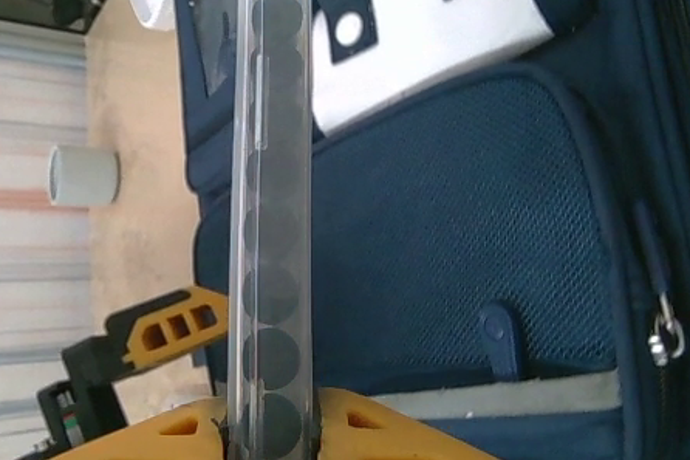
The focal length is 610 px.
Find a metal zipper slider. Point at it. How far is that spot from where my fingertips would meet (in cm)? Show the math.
Where the fingertips would meet: pixel (274, 422), depth ≈ 9.4 cm
Metal zipper slider: pixel (667, 341), depth ≈ 16.0 cm
Forward = object depth − fingertip depth = 16.0 − 9.4 = 6.6 cm
Right of the fingertips ≈ 10.4 cm
Down from the fingertips ≈ 0.3 cm
Total distance = √(forward² + right² + down²) = √(6.6² + 10.4² + 0.3²) = 12.3 cm
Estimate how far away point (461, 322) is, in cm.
20.5
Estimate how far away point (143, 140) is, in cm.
69.1
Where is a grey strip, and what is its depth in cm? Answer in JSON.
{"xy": [591, 392], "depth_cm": 16.7}
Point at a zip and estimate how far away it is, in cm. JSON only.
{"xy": [678, 28], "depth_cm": 17.2}
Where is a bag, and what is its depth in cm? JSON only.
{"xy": [540, 158], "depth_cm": 18.2}
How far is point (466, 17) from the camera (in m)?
0.216
